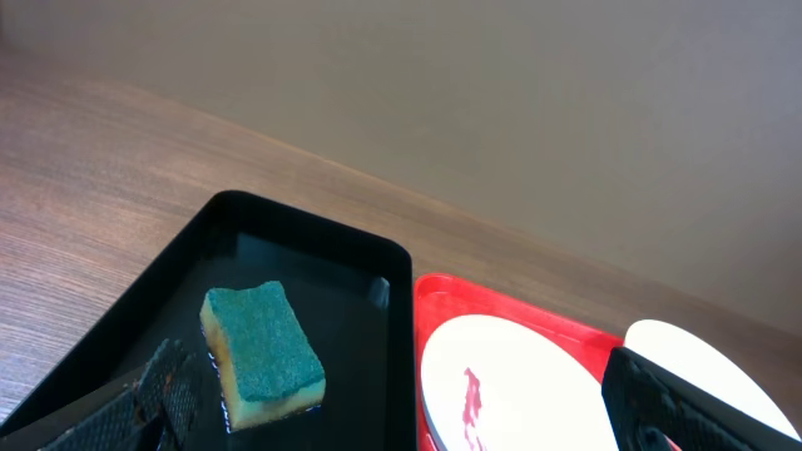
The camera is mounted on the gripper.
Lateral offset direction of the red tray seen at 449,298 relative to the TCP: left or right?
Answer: Right
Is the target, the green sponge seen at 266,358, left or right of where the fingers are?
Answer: Left
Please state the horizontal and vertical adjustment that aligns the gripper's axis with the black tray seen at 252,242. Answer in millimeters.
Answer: Left by 140 mm, down by 108 mm
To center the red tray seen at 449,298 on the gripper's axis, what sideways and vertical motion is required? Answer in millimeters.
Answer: Right by 49 mm, down by 181 mm
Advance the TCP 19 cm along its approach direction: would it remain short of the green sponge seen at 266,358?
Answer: Nope
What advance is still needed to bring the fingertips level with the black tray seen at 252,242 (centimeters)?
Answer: 26.4 cm
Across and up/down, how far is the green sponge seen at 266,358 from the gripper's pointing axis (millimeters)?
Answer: Left by 82 mm, down by 110 mm
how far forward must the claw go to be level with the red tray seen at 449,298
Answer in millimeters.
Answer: 275 mm
